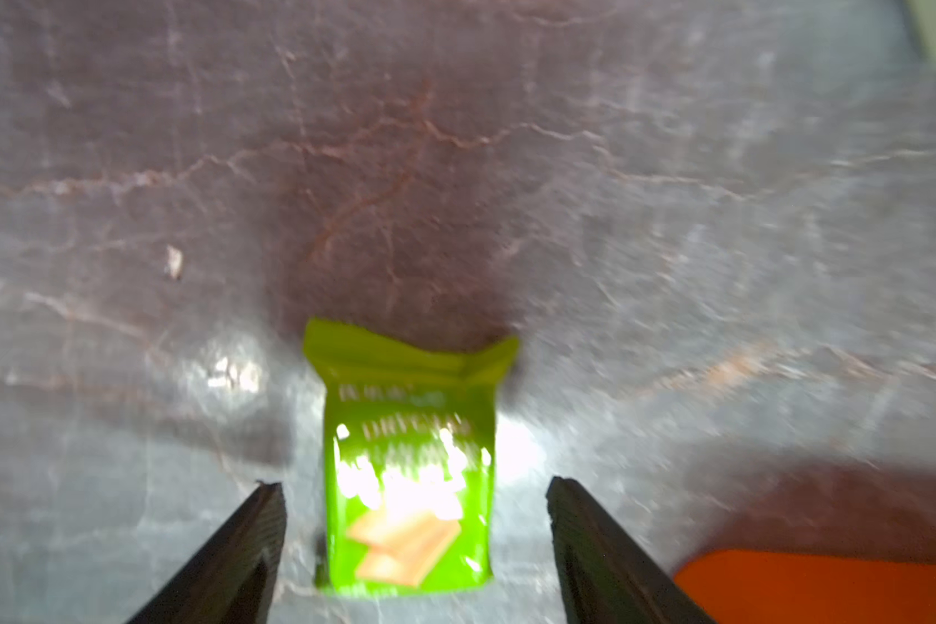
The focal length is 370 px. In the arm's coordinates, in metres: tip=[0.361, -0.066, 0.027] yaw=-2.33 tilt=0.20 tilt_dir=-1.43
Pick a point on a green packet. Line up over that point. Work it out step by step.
Green packet: pixel (408, 435)
Going straight down, the gripper lands at: (418, 499)
Offset right in the image ≈ -0.002 m
Offset up in the image ≈ 0.018 m
Image right, in the arm's axes = (cos(yaw), sin(yaw)) = (cos(-2.33), sin(-2.33)) = (-0.688, -0.725)
Image up, in the arm's axes = (-sin(yaw), cos(yaw)) = (0.725, -0.688)
Move = offset right · image right + offset up · image up = -0.002 · (-0.688, -0.725) + 0.018 · (0.725, -0.688) = (0.014, -0.011) m
Goal = tip + move = (0.361, -0.066) + (0.014, -0.011) = (0.375, -0.077) m
Distance to move = √(0.014² + (-0.011)²) = 0.018 m
Lined up before moving (within 0.02 m)? 0.018 < 0.02, so yes
